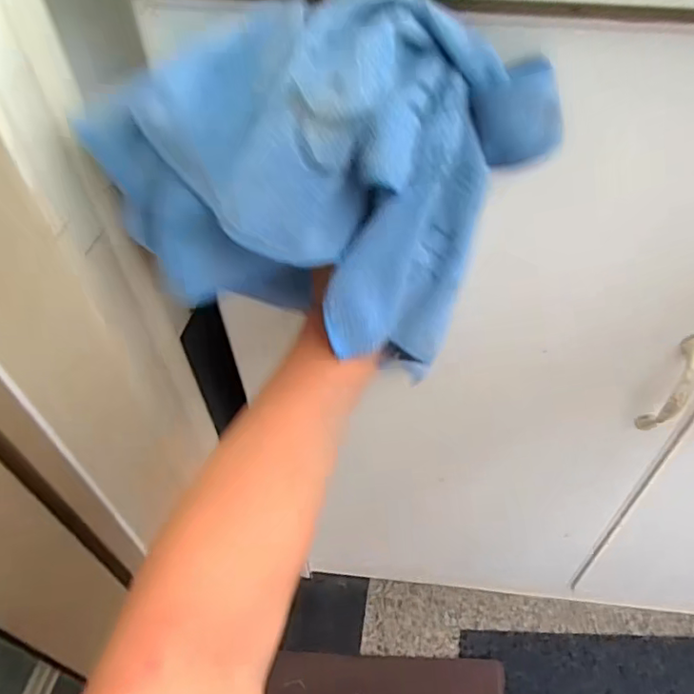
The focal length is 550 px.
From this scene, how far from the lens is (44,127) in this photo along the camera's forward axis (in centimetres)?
29.3

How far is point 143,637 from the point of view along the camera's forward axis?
0.770 feet

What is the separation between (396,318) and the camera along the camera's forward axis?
0.31m

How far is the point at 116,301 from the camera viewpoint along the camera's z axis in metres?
0.37

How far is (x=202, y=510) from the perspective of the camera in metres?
0.27

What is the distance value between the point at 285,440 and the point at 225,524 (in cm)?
5.4

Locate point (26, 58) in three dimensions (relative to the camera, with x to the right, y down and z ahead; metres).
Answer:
(-0.149, -0.134, 0.277)

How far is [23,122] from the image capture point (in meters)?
0.28

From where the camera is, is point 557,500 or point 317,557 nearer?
point 557,500

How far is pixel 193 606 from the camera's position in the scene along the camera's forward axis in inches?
9.61

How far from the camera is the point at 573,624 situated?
2.482 ft

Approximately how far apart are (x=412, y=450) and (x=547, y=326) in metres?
0.28

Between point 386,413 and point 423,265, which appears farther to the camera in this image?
point 386,413

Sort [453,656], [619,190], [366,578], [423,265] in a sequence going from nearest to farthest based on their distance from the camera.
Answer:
[423,265], [619,190], [453,656], [366,578]

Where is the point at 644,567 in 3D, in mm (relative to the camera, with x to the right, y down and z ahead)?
(475, 353, 824)

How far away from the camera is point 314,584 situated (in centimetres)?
82.9

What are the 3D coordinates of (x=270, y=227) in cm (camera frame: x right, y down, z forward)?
(-3.3, -5.3, 24.9)

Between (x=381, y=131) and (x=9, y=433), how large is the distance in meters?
0.34

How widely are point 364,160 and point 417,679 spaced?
2.364 feet

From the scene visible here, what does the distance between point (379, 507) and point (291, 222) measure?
684mm

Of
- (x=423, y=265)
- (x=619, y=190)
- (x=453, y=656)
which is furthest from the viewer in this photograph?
(x=453, y=656)

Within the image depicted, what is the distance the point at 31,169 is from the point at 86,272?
6.8cm

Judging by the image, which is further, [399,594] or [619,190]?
[399,594]
